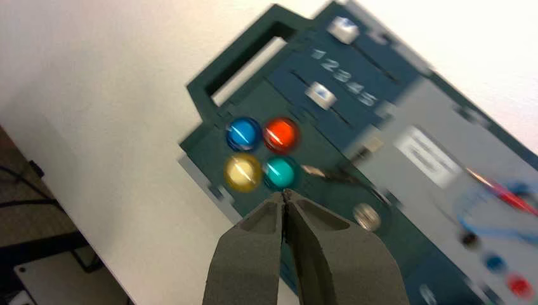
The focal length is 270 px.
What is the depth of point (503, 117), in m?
0.30
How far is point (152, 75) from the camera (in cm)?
35.3
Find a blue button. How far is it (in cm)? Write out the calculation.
Pixel: (244, 133)
Endpoints: (226, 134), (261, 134)
Apparent size = 261 - 226 = 35 px
Actual size ≈ 3.0 cm
Distance from the camera = focal length · actual size / apparent size = 270 · 3.0 / 35 = 23.1 cm
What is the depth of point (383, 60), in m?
0.24
